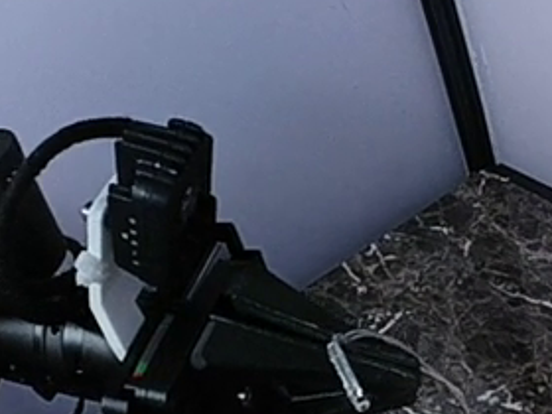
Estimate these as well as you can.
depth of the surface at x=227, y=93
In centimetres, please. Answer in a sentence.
The depth of the surface at x=227, y=93 is 72.7 cm.
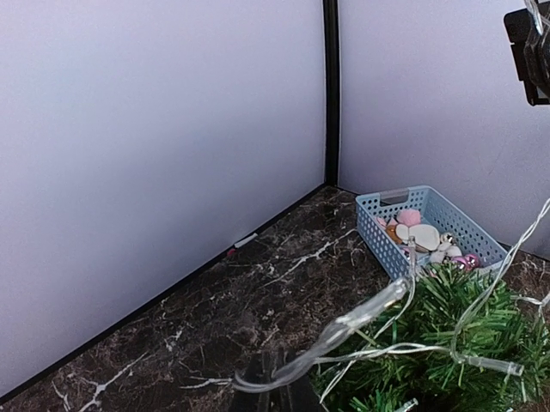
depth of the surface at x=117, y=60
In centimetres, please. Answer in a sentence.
The depth of the surface at x=117, y=60 is 35.6 cm.
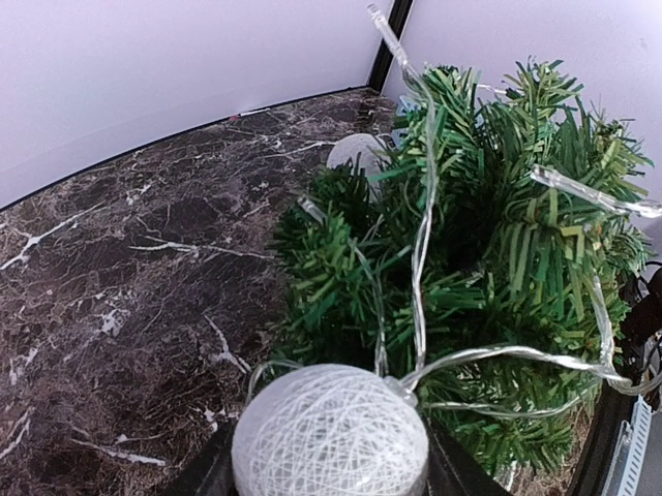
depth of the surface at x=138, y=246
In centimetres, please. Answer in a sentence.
The depth of the surface at x=138, y=246 is 35.7 cm.
